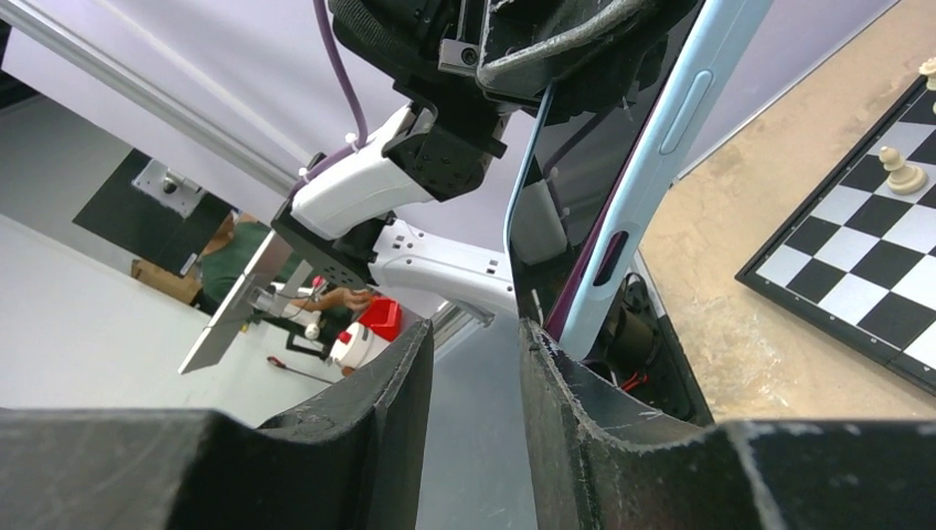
Lateral shift needed to align the end effector with the white pawn at 907,176?
A: left: 350 millimetres
B: right: 350 millimetres
Answer: B
Relative to the hand, does the chessboard at 843,267 fall on the left or right?
A: right
B: left
Answer: A
how much further forward from the fingertips to the white pawn at 907,176
A: 22 millimetres
B: 235 millimetres
C: 49 millimetres
D: 107 millimetres
Answer: B
Compute the distance along the gripper's forward axis from the finger tips to the chessboard at 843,267.
A: 192 millimetres
B: 348 millimetres
C: 105 millimetres
Answer: A
